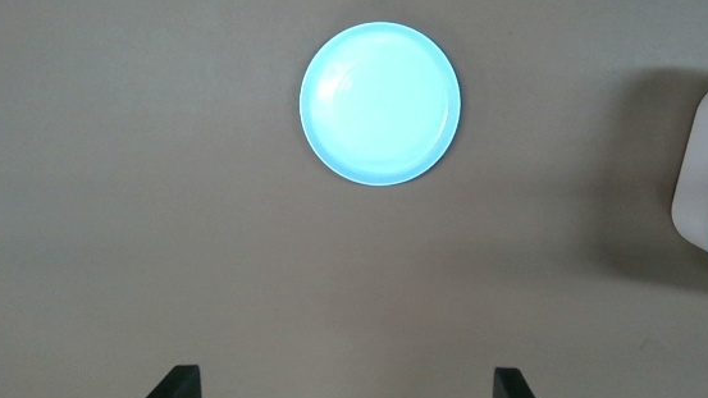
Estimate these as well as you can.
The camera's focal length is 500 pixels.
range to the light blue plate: 583 mm.
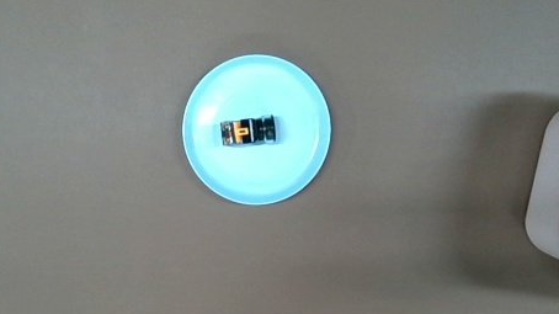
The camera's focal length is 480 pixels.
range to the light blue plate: 600 mm.
